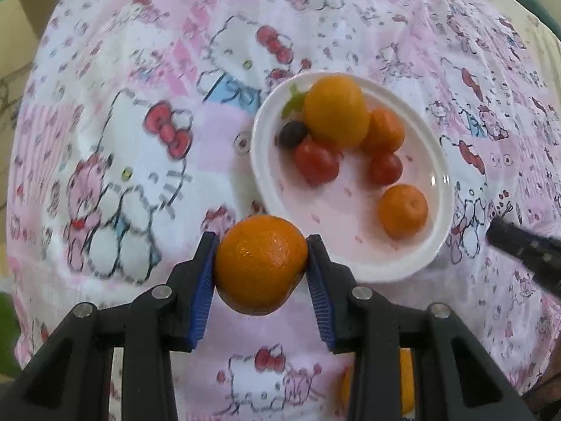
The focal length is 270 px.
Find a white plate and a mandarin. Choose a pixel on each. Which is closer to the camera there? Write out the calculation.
White plate: at (351, 228), depth ~ 21.0 cm
Mandarin: at (261, 265), depth ~ 9.5 cm
Depths: 9.5 < 21.0
Answer: mandarin
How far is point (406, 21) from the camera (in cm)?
32.6
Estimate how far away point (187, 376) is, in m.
0.134
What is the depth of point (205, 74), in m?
0.230
